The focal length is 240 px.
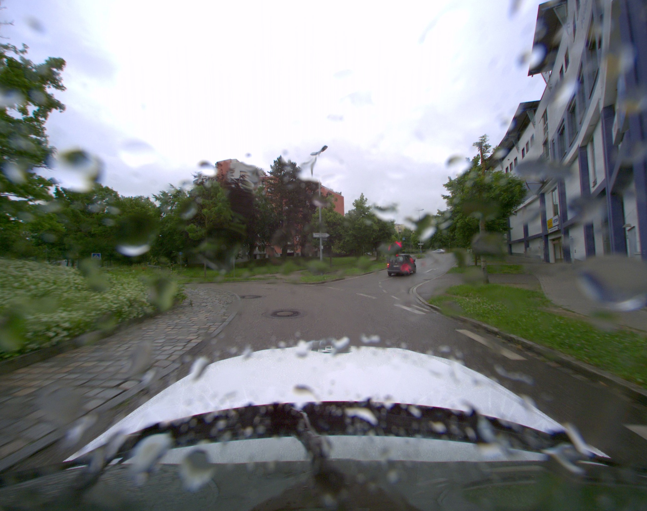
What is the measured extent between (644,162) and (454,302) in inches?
209

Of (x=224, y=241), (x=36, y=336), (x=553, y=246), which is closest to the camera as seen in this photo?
(x=36, y=336)

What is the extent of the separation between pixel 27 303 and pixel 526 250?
4648 centimetres

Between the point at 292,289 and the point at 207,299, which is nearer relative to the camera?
the point at 207,299

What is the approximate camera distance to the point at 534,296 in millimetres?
8240

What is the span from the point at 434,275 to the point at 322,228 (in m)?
17.6

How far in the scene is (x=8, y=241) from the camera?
4147 centimetres

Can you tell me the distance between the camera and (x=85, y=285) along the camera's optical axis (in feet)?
21.5

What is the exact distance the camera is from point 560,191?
2196 cm

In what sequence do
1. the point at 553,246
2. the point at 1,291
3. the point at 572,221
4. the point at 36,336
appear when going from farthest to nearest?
the point at 553,246 → the point at 572,221 → the point at 1,291 → the point at 36,336

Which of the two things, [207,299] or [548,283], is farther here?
[548,283]

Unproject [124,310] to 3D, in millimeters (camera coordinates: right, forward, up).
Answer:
(-4363, 5185, -1198)

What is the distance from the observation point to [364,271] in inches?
901

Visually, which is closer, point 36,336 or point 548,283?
point 36,336

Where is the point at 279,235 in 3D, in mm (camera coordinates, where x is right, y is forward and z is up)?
(-9027, 45248, 3437)

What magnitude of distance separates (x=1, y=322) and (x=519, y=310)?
969 centimetres

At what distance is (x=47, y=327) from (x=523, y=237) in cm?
4660

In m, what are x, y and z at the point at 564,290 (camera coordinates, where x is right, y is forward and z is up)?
(8.54, 8.75, -1.31)

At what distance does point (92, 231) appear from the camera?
2691cm

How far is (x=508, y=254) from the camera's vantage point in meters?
42.1

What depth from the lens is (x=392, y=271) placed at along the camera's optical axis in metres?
19.7

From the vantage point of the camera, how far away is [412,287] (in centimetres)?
1322

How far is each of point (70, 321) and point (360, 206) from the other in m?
37.4
